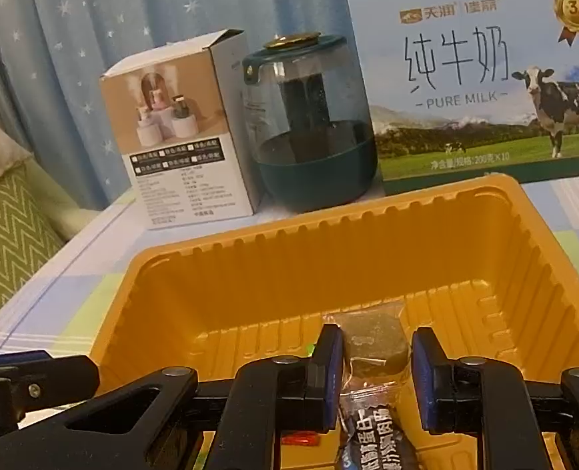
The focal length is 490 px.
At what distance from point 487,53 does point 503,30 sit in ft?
0.08

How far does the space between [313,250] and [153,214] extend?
281mm

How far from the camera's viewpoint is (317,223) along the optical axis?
0.32 meters

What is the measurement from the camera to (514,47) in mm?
376

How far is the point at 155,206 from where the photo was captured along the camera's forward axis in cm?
54.5

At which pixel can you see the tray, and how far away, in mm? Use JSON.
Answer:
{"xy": [259, 253], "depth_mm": 335}

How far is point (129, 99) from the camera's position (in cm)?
48.7

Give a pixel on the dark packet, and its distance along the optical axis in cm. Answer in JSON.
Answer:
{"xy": [373, 443], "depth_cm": 22.6}

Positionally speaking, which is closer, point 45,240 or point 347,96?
point 347,96

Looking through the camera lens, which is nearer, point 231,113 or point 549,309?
point 549,309

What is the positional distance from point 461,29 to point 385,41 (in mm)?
66

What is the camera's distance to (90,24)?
103.1 centimetres

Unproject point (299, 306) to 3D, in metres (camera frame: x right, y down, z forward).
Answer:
(0.007, 0.049, 0.345)

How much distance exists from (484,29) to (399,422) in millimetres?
323

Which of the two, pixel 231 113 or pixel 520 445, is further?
pixel 231 113

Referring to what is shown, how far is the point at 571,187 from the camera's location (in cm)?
40.2

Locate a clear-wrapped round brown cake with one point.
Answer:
[371, 335]

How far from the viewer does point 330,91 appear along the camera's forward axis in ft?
1.46

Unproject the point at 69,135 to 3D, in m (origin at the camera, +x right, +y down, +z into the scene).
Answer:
(-0.612, -0.263, 1.258)

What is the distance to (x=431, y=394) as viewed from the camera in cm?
9.3
